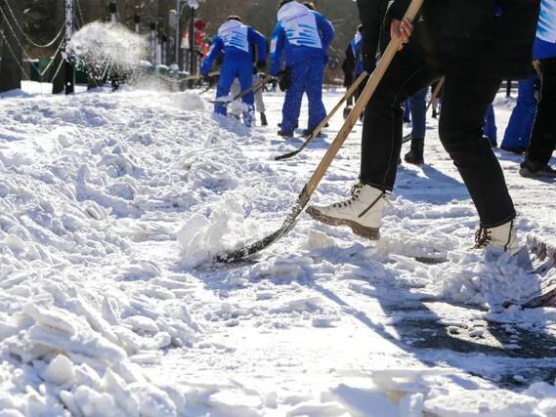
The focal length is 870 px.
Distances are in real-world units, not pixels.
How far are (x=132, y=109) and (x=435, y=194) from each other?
4687 millimetres

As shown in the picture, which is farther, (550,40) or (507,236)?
(550,40)

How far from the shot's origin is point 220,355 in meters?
2.46

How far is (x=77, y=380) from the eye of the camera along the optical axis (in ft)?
6.64

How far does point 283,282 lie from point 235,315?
1.58 feet

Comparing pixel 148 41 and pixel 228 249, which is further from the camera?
pixel 148 41

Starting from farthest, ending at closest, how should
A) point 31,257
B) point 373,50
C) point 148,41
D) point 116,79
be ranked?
point 148,41, point 116,79, point 373,50, point 31,257

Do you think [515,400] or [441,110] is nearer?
[515,400]

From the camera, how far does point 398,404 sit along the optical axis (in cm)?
209

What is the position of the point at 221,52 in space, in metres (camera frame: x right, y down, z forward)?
(-0.86, -2.38, 13.27)

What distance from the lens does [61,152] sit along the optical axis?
5606 millimetres

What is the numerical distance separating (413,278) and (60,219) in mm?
1623

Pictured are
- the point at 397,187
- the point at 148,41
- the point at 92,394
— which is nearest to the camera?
the point at 92,394

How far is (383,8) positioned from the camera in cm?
374

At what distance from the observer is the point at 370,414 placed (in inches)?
79.6

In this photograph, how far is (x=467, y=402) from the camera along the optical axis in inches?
80.0

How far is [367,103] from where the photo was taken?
3.69 m

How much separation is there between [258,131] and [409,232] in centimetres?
792

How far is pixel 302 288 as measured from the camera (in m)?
3.24

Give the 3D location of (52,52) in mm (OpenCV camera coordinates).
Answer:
(-10903, -7553, 42157)

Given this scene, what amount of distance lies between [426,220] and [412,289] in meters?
1.50

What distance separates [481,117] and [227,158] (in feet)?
11.9

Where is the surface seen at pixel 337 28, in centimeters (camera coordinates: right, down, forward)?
(470, -1417, 6844)
